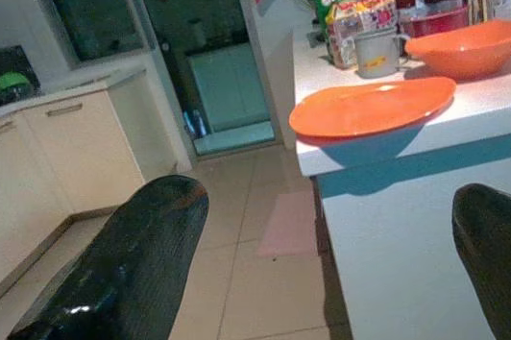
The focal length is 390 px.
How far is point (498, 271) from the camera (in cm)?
8.1
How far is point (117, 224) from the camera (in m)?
0.072
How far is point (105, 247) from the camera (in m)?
0.066
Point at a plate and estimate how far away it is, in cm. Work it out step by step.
Position in the image: (364, 114)
Edges: (289, 117), (449, 101)
Size in pixels = sqrt((449 - 289)^2 + (117 - 101)^2) = 161 px
Actual size ≈ 21.5 cm
Distance = focal length * actual size / size in pixels = 390 * 21.5 / 161 = 52.1 cm
